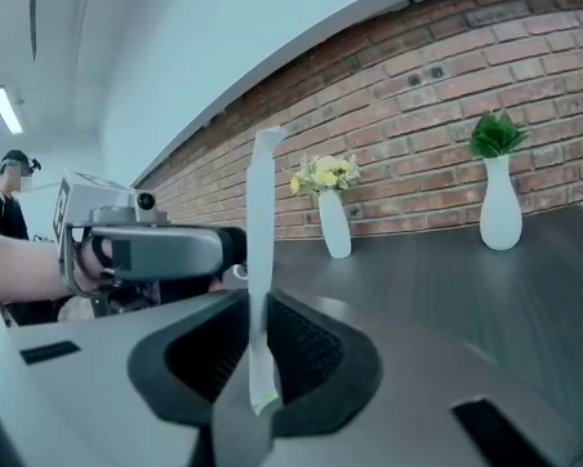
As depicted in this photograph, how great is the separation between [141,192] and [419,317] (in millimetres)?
441

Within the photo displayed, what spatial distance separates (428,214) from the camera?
0.560 metres

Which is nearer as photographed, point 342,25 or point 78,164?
point 342,25

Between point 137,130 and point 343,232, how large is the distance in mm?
1726

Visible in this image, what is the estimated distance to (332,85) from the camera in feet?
1.763

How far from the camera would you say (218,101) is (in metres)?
0.662

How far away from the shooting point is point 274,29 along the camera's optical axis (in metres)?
0.407

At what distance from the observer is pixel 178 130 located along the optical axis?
843 mm

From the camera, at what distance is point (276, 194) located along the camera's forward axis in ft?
2.745

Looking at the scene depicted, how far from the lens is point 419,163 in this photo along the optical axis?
0.515 metres

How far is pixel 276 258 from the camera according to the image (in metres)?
0.732

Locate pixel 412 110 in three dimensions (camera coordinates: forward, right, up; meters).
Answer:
(0.463, 0.367, 0.336)

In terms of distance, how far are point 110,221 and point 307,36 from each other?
67.7 cm

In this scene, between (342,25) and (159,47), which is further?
(159,47)

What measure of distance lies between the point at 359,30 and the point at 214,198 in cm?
106.5

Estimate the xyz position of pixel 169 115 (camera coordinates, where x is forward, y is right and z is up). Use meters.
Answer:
(0.837, -0.687, 0.659)

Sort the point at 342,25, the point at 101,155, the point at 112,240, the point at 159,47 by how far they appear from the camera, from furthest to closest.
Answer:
the point at 101,155 > the point at 159,47 > the point at 342,25 > the point at 112,240

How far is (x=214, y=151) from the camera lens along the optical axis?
94.6cm

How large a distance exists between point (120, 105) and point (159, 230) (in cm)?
233.8

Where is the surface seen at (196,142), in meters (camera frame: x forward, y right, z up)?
(0.997, -0.568, 0.541)

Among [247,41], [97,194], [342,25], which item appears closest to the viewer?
[97,194]

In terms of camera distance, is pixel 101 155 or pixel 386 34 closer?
pixel 386 34

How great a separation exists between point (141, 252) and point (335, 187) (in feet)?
1.710
